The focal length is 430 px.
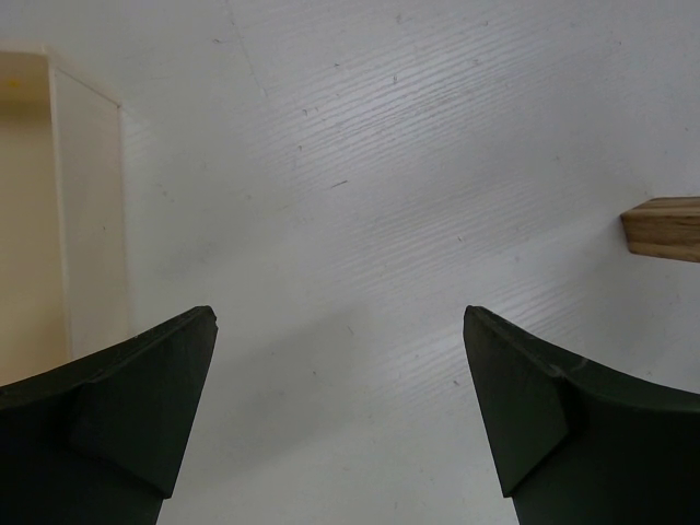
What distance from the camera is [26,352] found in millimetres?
230

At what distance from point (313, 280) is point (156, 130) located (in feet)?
0.384

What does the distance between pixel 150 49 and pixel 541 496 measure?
0.253m

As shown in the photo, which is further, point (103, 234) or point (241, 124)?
point (241, 124)

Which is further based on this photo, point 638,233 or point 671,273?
point 671,273

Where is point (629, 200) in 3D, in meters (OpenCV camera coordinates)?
(0.183, -0.045, 0.281)

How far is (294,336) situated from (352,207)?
84mm

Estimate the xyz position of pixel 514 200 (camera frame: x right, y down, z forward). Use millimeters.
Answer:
(101, -42, 267)

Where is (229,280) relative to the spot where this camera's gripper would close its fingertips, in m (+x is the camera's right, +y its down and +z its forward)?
(-0.065, -0.009, 0.094)

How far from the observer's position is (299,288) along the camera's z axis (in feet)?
0.824

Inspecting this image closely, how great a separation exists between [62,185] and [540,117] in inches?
10.05

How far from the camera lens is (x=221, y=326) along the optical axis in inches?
9.71

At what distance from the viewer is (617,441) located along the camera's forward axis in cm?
6.4

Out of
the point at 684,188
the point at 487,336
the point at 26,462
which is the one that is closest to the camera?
the point at 26,462

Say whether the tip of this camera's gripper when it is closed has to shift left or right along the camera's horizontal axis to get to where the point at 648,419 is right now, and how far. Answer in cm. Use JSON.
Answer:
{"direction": "right", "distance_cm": 4.6}

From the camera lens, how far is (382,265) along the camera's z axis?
25.8 centimetres

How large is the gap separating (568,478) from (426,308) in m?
0.188

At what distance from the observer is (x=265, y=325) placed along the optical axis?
0.823ft

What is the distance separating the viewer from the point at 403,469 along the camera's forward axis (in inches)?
11.04

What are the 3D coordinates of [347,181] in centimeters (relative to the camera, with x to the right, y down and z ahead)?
(-0.3, -5.1, 24.7)

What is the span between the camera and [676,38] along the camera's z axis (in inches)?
10.62

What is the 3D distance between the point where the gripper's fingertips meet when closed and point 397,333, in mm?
123

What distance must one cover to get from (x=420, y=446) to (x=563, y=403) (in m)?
0.220

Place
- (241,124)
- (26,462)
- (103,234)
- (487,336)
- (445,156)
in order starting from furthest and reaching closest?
1. (445,156)
2. (241,124)
3. (103,234)
4. (487,336)
5. (26,462)

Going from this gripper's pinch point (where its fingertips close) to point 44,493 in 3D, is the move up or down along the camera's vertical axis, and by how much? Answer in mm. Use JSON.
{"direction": "down", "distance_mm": 21}

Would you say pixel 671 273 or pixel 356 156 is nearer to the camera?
pixel 356 156

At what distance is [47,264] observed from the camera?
0.739 feet
